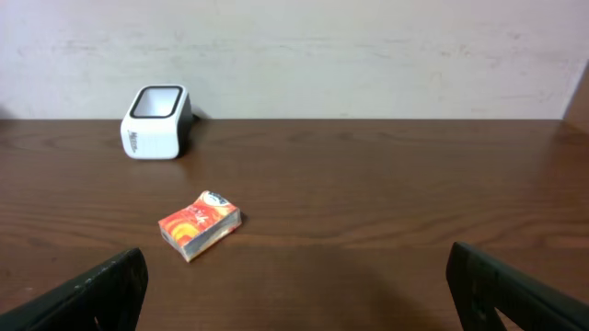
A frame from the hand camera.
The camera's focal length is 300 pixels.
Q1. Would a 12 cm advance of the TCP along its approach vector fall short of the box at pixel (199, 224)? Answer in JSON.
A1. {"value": true}

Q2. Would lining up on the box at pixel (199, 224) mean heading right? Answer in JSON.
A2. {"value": false}

